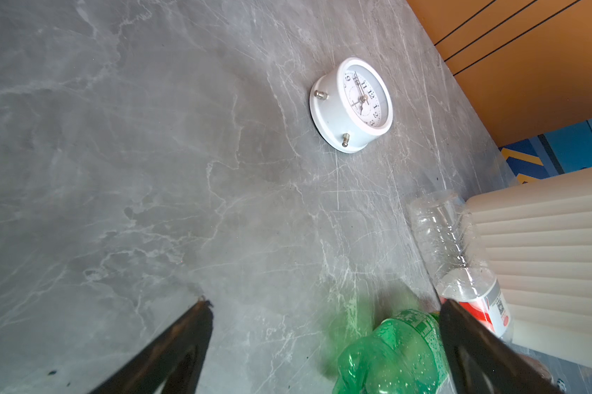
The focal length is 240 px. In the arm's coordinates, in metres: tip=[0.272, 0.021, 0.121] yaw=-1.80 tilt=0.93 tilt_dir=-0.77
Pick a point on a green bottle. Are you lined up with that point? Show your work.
Green bottle: at (395, 361)
Where the gripper would land if lowered straight down: (241, 287)
Error right in the image ≈ 0.098 m
Error up in the image ≈ -0.048 m
Image right, in the arm's axes = (cos(yaw), sin(yaw)) = (cos(-1.80), sin(-1.80)) = (-0.227, -0.974)
Image up, in the arm's axes = (-sin(yaw), cos(yaw)) = (0.974, -0.227)
Move = error right * image right + error up * image up = 0.098 * (-0.227, -0.974) + (-0.048) * (0.974, -0.227) = (-0.069, -0.085) m
New position = tip + move = (0.272, 0.021) + (-0.069, -0.085) = (0.203, -0.064) m
Distance to move = sqrt((-0.069)^2 + (-0.085)^2) = 0.109 m
Lined up (within 0.02 m)? 0.109 >= 0.02, so no
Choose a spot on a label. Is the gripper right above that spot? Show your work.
Label: at (488, 308)
Where the gripper would land if lowered straight down: (241, 287)
Error right in the image ≈ 0.254 m
Error up in the image ≈ -0.032 m
Image right, in the arm's axes = (cos(yaw), sin(yaw)) = (cos(-1.80), sin(-1.80)) = (-0.227, -0.974)
Image up, in the arm's axes = (-sin(yaw), cos(yaw)) = (0.974, -0.227)
Move = error right * image right + error up * image up = 0.254 * (-0.227, -0.974) + (-0.032) * (0.974, -0.227) = (-0.089, -0.240) m
New position = tip + move = (0.272, 0.021) + (-0.089, -0.240) = (0.183, -0.219) m
Distance to move = sqrt((-0.089)^2 + (-0.240)^2) = 0.256 m
Lined up (within 0.02 m)? 0.256 >= 0.02, so no
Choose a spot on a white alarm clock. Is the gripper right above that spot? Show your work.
White alarm clock: at (350, 101)
Where the gripper would land if lowered straight down: (241, 287)
Error right in the image ≈ 0.080 m
Error up in the image ≈ 0.161 m
Image right, in the arm's axes = (cos(yaw), sin(yaw)) = (cos(-1.80), sin(-1.80)) = (-0.227, -0.974)
Image up, in the arm's axes = (-sin(yaw), cos(yaw)) = (0.974, -0.227)
Move = error right * image right + error up * image up = 0.080 * (-0.227, -0.974) + 0.161 * (0.974, -0.227) = (0.139, -0.114) m
New position = tip + move = (0.272, 0.021) + (0.139, -0.114) = (0.411, -0.093) m
Distance to move = sqrt(0.139^2 + (-0.114)^2) = 0.180 m
Lined up (within 0.02 m)? 0.180 >= 0.02, so no
